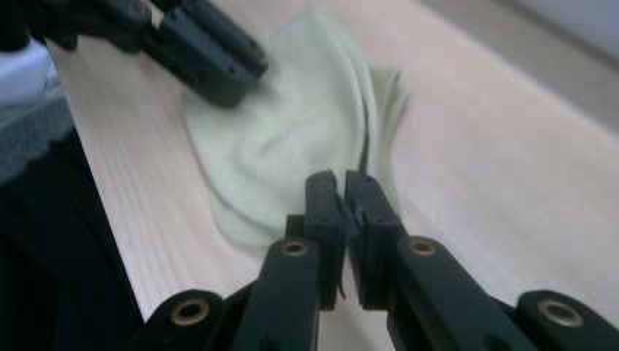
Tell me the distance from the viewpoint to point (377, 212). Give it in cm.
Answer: I'd estimate 7.5 centimetres.
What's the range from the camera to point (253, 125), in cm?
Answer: Estimated at 14.8 centimetres.
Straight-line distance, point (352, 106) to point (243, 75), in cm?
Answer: About 4.6 centimetres.
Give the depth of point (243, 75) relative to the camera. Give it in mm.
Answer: Depth: 128 millimetres.
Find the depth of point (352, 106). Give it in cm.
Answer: Estimated at 13.3 centimetres.
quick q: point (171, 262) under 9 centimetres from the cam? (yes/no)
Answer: no
